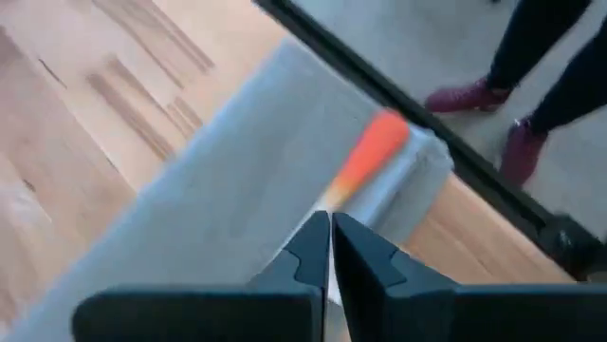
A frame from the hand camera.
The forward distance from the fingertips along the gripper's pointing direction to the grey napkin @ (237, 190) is 6.4cm.
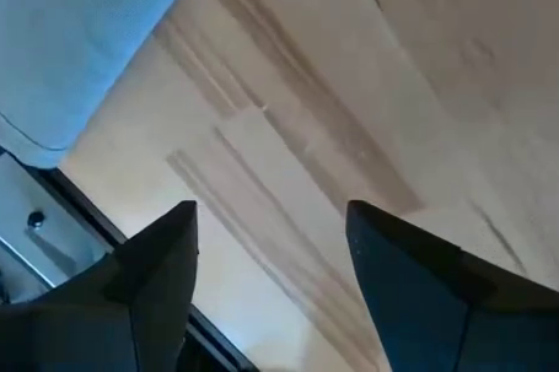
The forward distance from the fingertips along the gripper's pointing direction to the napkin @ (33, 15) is 3.8cm.
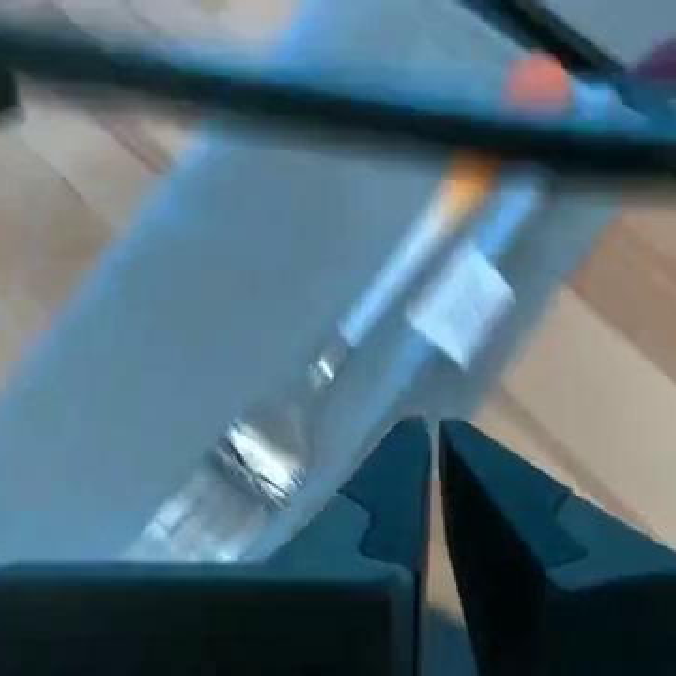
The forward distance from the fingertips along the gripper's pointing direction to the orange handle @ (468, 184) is 11.2cm.
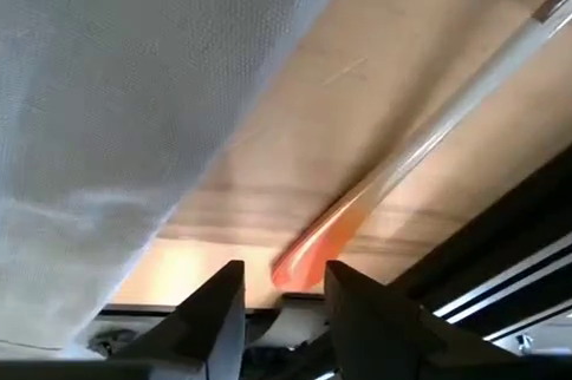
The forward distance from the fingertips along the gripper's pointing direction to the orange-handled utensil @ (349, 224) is 1.6cm.
